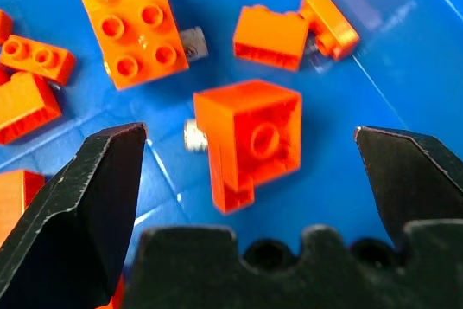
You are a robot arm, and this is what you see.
pixel of the orange brick = 250,139
